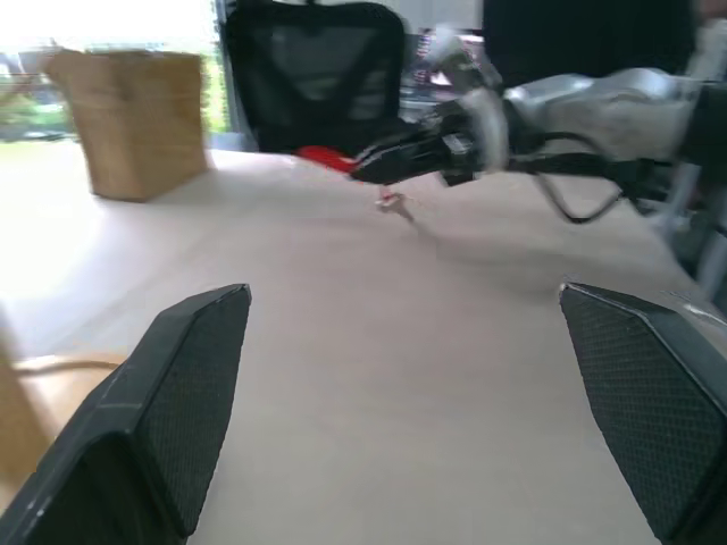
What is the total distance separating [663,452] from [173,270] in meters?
0.36

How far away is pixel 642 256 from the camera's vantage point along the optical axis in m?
0.39

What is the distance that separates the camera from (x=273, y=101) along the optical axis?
1.00 meters

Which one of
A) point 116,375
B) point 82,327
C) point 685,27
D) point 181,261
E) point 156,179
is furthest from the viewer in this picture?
point 685,27

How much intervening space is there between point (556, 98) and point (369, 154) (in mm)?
149

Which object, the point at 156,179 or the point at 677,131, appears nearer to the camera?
the point at 677,131

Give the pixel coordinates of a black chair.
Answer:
(312, 68)

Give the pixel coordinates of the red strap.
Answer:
[325, 157]

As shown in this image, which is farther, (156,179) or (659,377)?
(156,179)

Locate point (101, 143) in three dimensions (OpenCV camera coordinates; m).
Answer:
(-0.277, -0.140, 0.473)

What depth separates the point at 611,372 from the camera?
80 mm

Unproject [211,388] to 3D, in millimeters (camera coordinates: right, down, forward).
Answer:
(-26, 19, 76)

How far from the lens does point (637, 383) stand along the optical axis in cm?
7.2

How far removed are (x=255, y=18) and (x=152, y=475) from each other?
41.08 inches

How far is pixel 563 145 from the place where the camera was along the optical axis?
1.162 feet

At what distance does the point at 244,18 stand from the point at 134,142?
575 mm

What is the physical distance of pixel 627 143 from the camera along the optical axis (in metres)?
0.34

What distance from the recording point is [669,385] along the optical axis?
0.07 metres

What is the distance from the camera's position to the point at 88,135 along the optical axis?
0.47 metres
